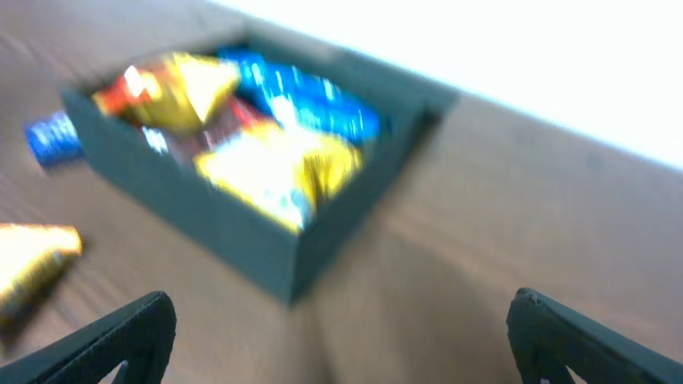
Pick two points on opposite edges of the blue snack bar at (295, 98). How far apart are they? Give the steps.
Real span ≈ 13.5 cm
Edge pixels: (241, 77), (380, 132)
Span in the image = √((380 - 241)² + (132 - 77)²) = 149 px
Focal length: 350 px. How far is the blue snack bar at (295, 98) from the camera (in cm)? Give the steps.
Depth = focal length × real span / span in the image = 350 × 13.5 / 149 = 31.7 cm
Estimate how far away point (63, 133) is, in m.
0.274
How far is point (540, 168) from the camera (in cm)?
39.6
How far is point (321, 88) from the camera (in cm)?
32.0
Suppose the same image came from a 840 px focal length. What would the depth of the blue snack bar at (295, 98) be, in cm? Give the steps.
Depth = focal length × real span / span in the image = 840 × 13.5 / 149 = 76.1 cm
